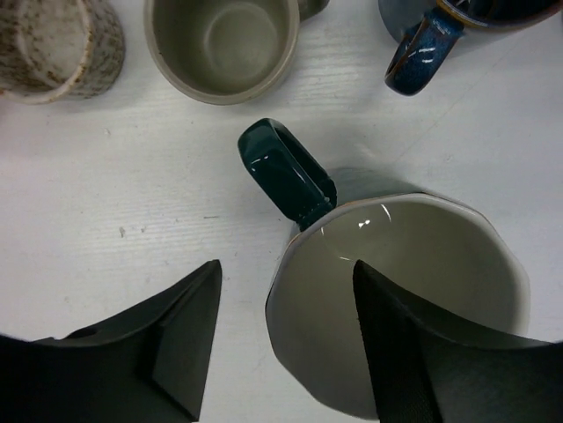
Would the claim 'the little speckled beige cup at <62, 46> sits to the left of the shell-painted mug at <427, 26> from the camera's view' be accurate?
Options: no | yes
yes
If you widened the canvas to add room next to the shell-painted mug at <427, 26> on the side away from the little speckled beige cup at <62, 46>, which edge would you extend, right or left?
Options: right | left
right
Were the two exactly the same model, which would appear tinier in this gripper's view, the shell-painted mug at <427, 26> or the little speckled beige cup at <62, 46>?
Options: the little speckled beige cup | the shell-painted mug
the little speckled beige cup
